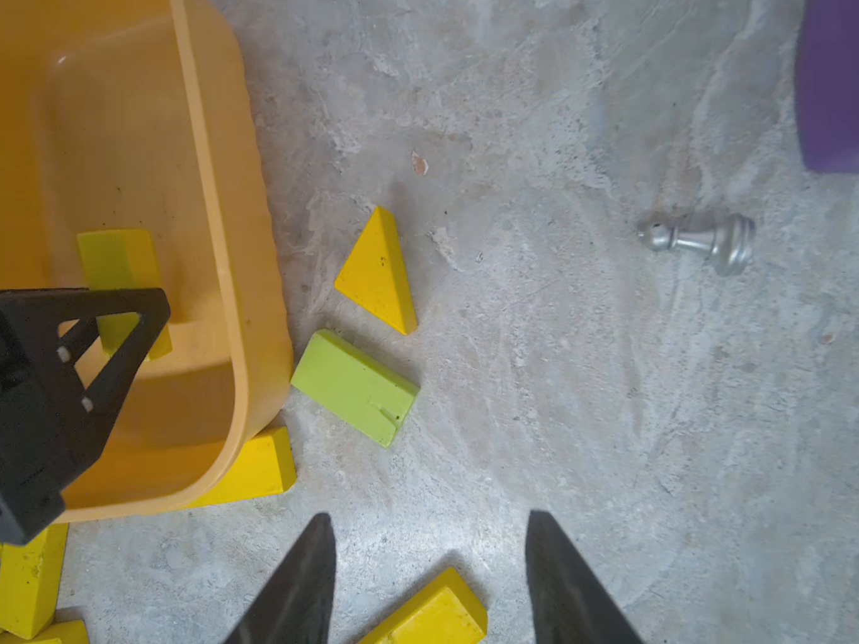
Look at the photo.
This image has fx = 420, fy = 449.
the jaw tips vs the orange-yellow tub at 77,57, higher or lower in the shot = lower
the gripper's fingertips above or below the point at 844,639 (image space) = above
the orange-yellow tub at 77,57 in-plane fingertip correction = 207mm left / 90mm up
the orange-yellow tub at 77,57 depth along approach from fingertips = 211mm
